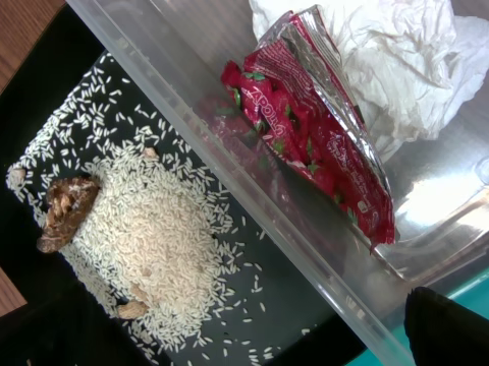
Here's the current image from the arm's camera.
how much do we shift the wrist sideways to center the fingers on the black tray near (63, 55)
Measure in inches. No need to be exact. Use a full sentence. Laterally, the black tray lies away from the gripper tips by 5 in left.
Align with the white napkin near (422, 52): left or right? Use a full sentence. Compared with the jaws, the white napkin is off to the right.
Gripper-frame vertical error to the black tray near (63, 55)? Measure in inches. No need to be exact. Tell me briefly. It's 2 in up.
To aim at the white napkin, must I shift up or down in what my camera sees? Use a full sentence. To line up on the white napkin, the camera view shows the gripper should go up.
